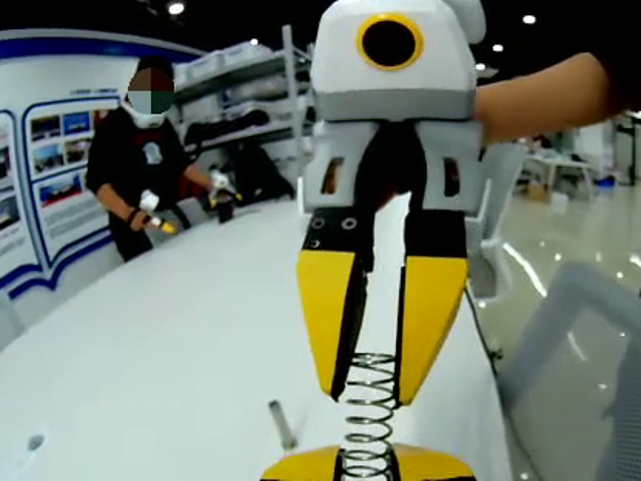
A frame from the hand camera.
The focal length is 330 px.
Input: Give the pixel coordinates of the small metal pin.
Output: <281, 423>
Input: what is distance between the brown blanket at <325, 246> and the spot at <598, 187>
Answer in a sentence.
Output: I can't find the brown blanket in this picture.
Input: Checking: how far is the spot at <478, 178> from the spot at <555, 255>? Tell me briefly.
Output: Somewhere around 103.3 inches.
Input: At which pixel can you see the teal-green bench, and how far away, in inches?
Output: The camera can't see the teal-green bench from here.
